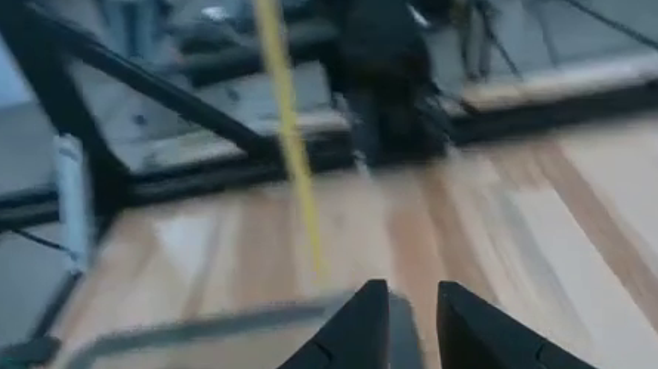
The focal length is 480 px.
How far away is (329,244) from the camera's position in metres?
0.475

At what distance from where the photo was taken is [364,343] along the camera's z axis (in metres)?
0.072

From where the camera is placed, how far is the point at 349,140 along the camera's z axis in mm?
604

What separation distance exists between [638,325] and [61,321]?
1.625ft

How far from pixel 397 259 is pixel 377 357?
1.214 feet

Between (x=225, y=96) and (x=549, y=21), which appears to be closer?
(x=225, y=96)

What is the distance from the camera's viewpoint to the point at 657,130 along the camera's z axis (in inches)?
20.50

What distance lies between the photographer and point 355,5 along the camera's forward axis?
0.520 meters

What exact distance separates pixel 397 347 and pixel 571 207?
0.228 metres

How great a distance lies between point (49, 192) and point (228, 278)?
13.74 inches

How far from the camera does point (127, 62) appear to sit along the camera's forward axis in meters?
0.533

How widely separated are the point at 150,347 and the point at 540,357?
404 mm

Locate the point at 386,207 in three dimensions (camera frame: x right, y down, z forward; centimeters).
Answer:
(6.2, 2.5, 50.5)

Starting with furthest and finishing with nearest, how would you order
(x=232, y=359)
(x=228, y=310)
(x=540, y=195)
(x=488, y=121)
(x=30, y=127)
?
(x=30, y=127) > (x=488, y=121) > (x=540, y=195) > (x=228, y=310) > (x=232, y=359)

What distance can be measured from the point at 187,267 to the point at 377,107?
273 millimetres

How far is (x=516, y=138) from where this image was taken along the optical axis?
0.570 metres

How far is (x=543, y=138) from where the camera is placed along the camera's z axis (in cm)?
55.7

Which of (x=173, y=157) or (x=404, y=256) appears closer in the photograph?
(x=404, y=256)

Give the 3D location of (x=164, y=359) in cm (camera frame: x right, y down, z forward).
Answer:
(-13.3, 14.3, 39.3)

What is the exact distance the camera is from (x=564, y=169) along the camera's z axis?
49.6 centimetres

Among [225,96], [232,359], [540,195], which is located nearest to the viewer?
[232,359]

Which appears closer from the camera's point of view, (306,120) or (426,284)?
(426,284)

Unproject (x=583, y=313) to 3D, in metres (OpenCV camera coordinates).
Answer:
(0.190, 0.096, 0.337)
